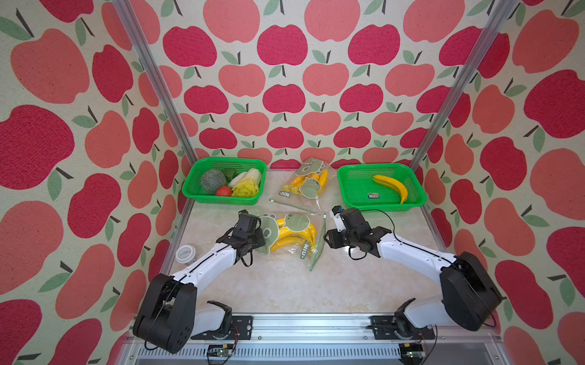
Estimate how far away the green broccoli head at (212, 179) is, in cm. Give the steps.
Opposite edges: (204, 171), (220, 187)
True size ~ 10.4 cm
Size in pixels = sqrt((220 - 204)**2 + (187 - 171)**2) = 23 px
Focal length ~ 220 px
Depth = focal length * true size / size in pixels = 220 * 10.4 / 23 = 99.5 cm
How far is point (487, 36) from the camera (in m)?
0.756
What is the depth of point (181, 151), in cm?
111.9
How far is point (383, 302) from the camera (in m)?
0.810
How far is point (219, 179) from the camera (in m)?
1.061
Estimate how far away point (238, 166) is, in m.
1.179
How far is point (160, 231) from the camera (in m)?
0.900
